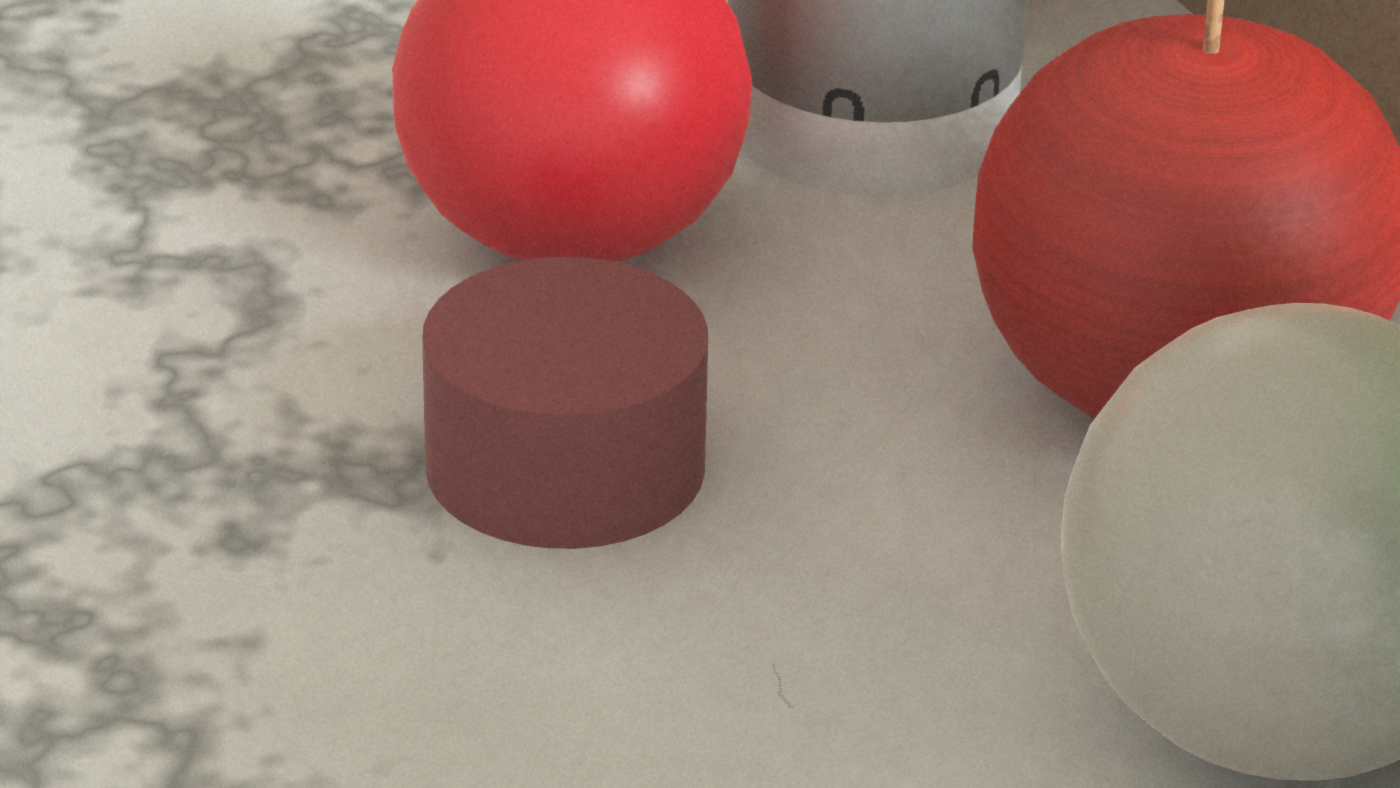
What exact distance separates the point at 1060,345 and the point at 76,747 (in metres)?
0.162

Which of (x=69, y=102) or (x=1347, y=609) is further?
(x=69, y=102)

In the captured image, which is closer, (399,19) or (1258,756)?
(1258,756)

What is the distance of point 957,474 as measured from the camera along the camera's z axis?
2.044ft

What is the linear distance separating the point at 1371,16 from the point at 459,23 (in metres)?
0.165

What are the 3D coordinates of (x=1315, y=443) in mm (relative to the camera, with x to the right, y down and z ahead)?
(82, 7, 523)

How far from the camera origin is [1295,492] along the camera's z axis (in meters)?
0.521

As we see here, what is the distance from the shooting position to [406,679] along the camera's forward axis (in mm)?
577

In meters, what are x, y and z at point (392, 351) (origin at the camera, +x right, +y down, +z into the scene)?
(-0.051, -0.007, 0.648)

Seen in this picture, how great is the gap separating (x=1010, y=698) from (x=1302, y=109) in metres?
0.102

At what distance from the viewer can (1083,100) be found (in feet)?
1.982

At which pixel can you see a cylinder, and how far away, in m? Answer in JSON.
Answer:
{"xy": [565, 401], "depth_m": 0.593}

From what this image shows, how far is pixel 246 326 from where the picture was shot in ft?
2.145

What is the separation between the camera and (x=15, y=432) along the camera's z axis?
627 mm

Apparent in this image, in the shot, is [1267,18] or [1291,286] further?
[1267,18]

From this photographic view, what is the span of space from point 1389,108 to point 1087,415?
0.098 meters

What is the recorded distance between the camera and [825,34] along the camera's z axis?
2.217 ft

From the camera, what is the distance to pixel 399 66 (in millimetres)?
655
